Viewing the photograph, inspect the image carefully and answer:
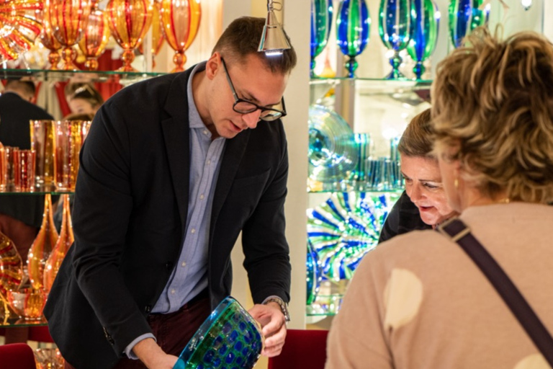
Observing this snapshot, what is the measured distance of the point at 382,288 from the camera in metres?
0.96

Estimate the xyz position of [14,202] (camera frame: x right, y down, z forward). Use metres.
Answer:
(-0.98, 0.07, 2.76)

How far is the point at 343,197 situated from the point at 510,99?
2.04 m

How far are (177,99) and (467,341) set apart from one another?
3.86 ft

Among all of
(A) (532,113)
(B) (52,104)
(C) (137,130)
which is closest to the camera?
(A) (532,113)

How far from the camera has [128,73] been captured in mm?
2668

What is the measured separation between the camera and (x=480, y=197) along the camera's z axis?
1.00 metres

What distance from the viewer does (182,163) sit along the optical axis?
1870 millimetres

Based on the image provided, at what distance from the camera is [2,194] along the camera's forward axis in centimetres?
276

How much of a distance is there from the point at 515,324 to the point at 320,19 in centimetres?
206

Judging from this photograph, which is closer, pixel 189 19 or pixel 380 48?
pixel 189 19

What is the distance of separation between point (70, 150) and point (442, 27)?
174cm

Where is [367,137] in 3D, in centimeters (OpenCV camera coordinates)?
(37, -19, 298)

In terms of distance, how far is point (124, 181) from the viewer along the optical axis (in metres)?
1.82

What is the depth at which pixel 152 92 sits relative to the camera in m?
1.91

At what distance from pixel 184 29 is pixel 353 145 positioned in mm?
809

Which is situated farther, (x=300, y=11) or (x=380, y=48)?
(x=380, y=48)

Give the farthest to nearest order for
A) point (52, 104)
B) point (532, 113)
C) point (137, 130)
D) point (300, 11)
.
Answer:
point (52, 104)
point (300, 11)
point (137, 130)
point (532, 113)

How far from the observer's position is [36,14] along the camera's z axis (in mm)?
2570

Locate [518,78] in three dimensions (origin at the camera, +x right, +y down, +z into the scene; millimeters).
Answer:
(317, -138, 966)

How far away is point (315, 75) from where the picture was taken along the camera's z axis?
113 inches

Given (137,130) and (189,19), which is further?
(189,19)

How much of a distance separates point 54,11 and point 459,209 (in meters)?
1.93
